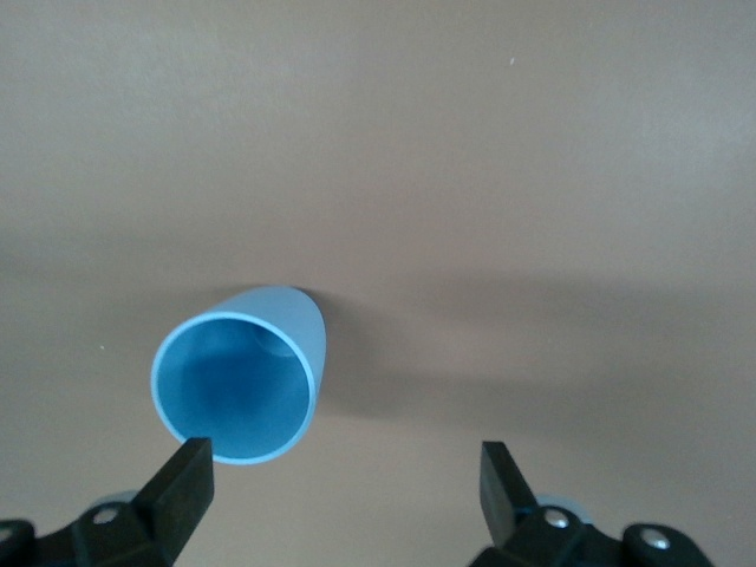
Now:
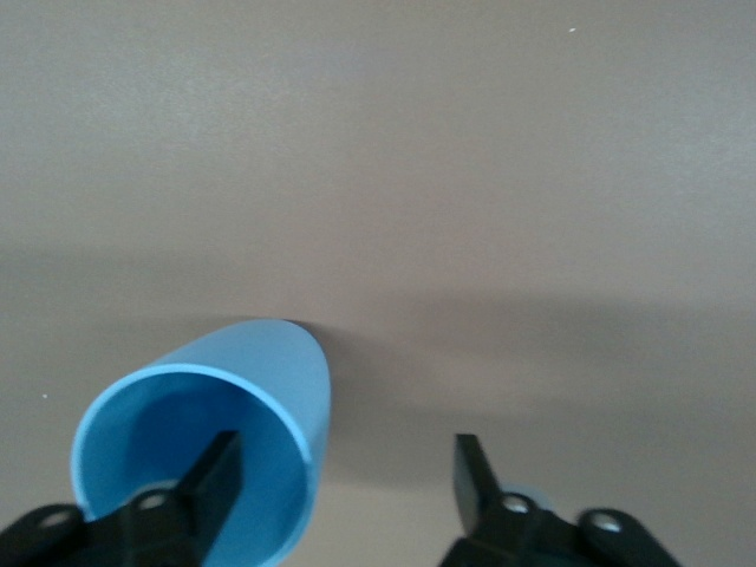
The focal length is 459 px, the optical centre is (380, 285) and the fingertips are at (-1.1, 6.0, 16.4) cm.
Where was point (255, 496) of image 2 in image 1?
[270, 414]
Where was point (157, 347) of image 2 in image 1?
[190, 308]
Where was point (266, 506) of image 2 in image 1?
[278, 419]
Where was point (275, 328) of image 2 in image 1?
[285, 293]
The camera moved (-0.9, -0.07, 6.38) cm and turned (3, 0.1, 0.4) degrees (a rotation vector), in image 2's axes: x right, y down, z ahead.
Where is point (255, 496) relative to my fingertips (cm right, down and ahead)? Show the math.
In image 1: (270, 414)
Lens distortion: small
With the camera's turn undone = (270, 414) rotated by (-3, -0.1, -0.4) degrees = (268, 441)
Parallax in y = 441 - 496 = -55 px
Pixels from centre = 441 - 285 = 156 px
Depth = (focal length * move down - pixels from centre * move ahead) / parallax = (459 * (-0.07) - 156 * 6.38) / (-55) = (-32.13 - 995.28) / (-55) = -1027.41 / (-55) = 18.7 cm
Right of the camera = (x - centre x) * depth / focal length = (255 - 380) * 18.7 / 459 = -5.1 cm
Down from the camera = (y - centre y) * depth / focal length = (496 - 285) * 18.7 / 459 = 8.6 cm
From the fingertips = (right, down, depth) - fingertips = (-5.1, 8.6, 18.7) - (-1.1, 6.0, 16.4) = (-4.0, 2.6, 2.3) cm
Would the fingertips close on that exact spot? no
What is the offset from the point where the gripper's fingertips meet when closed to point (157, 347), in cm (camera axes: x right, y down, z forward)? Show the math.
In image 1: (190, 308)
Lens distortion: small
With the camera's turn undone = (190, 308) rotated by (-3, -0.1, -0.4) degrees = (189, 334)
Parallax in x = 189 - 157 = 32 px
Pixels from centre = 189 - 380 = -191 px
Depth = (focal length * move right - pixels from centre * move ahead) / parallax = (459 * (-0.9) - (-191) * 6.38) / 32 = (-413.1 - (-1218.58)) / 32 = 805.48 / 32 = 25.2 cm
Right of the camera ≈ -12.4 cm
Down from the camera ≈ 3.5 cm
From the fingertips = (right, down, depth) - fingertips = (-12.4, 3.5, 25.2) - (-1.1, 6.0, 16.4) = (-11.3, -2.5, 8.8) cm
Would the fingertips close on that exact spot? no
